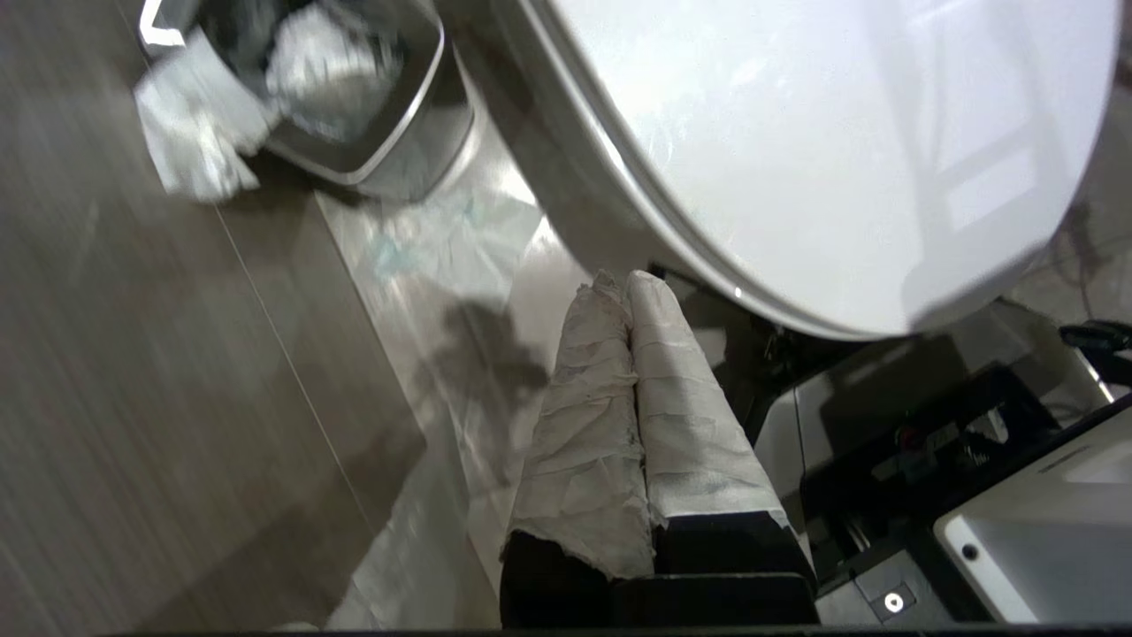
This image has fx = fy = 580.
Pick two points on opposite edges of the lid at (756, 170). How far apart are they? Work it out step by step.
Actual size ≈ 61.5 cm
Opposite edges: (529, 170), (1087, 170)
Size in the image = 1087 - 529 = 558 px
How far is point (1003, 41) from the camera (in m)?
0.39
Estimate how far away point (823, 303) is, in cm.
39.4
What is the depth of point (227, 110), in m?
0.49
